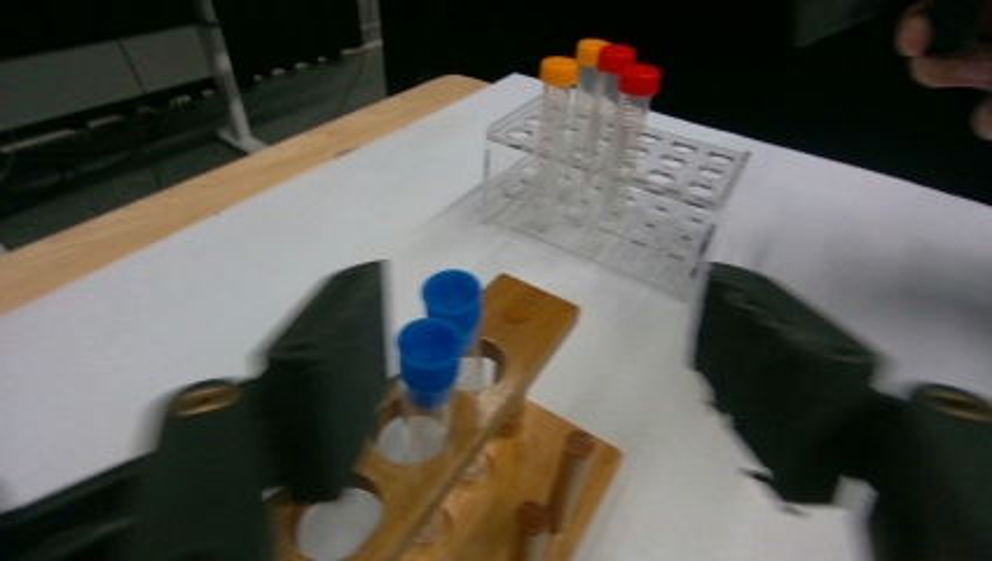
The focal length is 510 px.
(1) Which of the blue cap located at (x=431, y=340) and the red cap located at (x=639, y=82) is at the greater distance from the camera?
Solution: the red cap
(2) In the actual world, the blue cap located at (x=431, y=340) is how far from the red cap located at (x=639, y=82), in centimeters?
Solution: 20.9 cm
(3) I'd like the real length of the blue cap located at (x=431, y=340), please. (in centimeters)
Solution: 2.1 cm
(4) Measure the width of the blue cap located at (x=431, y=340) from the image. (in centimeters)
Solution: 1.4 cm
